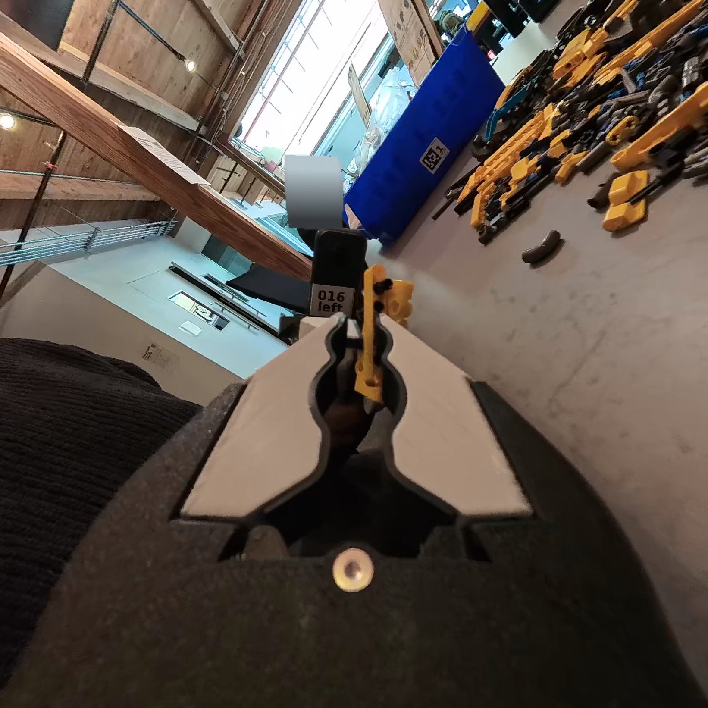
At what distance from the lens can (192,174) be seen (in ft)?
6.292

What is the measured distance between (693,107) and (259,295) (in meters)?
1.224

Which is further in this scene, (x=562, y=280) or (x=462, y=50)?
(x=462, y=50)

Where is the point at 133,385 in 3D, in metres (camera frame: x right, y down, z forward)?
(-0.207, 0.030, 0.332)

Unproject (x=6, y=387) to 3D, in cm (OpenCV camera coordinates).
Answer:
(-24.5, 2.4, 25.2)

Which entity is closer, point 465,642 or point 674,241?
point 465,642

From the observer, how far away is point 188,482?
2.76 inches

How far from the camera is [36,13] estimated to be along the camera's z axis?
1679 millimetres

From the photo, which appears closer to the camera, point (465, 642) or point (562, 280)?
point (465, 642)

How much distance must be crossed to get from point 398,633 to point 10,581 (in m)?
0.207

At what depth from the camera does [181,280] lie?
5013mm

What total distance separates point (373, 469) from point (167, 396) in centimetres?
20.7

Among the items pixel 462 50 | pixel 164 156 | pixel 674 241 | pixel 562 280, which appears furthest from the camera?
pixel 164 156

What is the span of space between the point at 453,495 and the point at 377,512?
0.501 ft

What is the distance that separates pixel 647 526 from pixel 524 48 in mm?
763

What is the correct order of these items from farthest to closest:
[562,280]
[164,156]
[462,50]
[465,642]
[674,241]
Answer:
1. [164,156]
2. [462,50]
3. [562,280]
4. [674,241]
5. [465,642]

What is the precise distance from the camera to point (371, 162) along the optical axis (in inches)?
19.50

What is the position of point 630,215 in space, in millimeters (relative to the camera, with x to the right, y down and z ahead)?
(120, -60, 147)

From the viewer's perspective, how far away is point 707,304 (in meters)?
0.104

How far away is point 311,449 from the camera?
0.077 meters

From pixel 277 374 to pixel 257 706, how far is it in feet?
0.227

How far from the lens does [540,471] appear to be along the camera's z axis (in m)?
0.071

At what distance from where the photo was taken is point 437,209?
0.447 m
